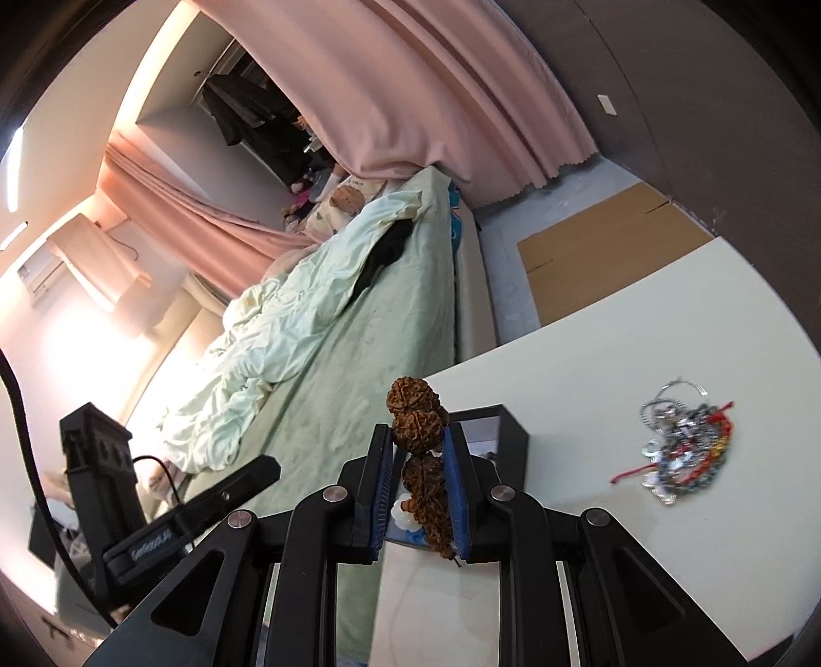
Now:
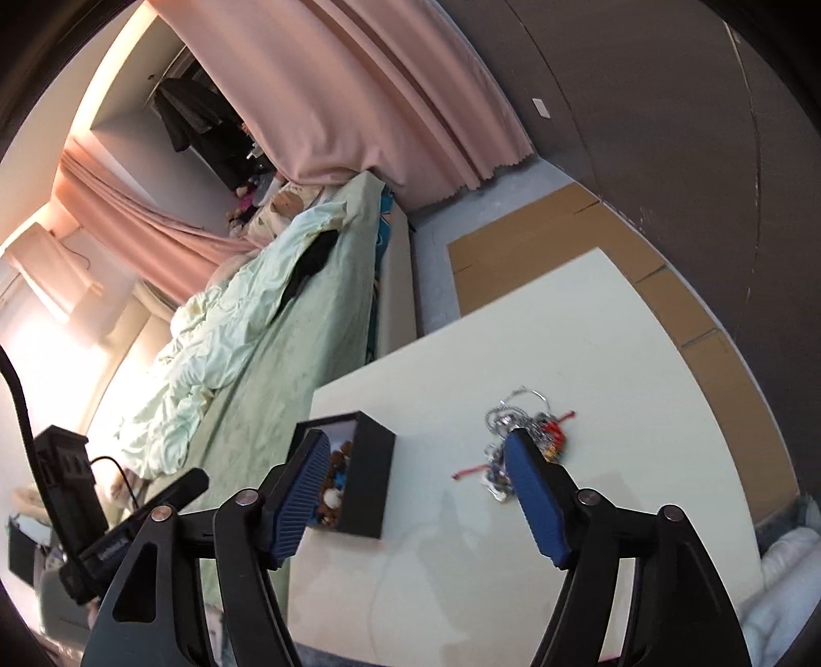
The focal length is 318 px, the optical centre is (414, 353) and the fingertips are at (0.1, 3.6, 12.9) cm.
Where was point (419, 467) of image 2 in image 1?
[563, 470]
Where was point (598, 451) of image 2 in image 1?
[758, 445]
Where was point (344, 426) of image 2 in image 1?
[486, 421]
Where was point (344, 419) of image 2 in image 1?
[487, 413]
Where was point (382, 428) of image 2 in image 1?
[518, 426]
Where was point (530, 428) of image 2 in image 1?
[694, 421]
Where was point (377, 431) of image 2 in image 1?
[515, 429]
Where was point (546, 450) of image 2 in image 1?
[715, 445]
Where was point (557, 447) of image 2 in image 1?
[726, 440]
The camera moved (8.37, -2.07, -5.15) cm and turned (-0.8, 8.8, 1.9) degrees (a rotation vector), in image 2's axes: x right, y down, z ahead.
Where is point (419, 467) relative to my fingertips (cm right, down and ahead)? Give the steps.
Match in image 1: (563, 470)
Lens distortion: too large to triangulate
Depth: about 29.2 cm
Right of the camera: about 0.5 cm
Down from the camera: about 11.0 cm
Offset = (right, down, depth) - fingertips = (0.5, 11.0, 29.2) - (0.1, 3.6, 12.9) = (0.4, 7.4, 16.3) cm
Would closing now pinch that exact spot? no
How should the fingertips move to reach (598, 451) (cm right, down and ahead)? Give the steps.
Match in image 1: (758, 445)
Lens distortion: too large to triangulate
Depth: about 20.1 cm
Right of the camera: about 13.7 cm
Down from the camera: about 7.3 cm
Offset = (right, down, depth) - fingertips = (13.7, 7.3, 20.1) - (0.1, 3.6, 12.9) = (13.6, 3.7, 7.2) cm
Would closing now pinch that exact spot? no
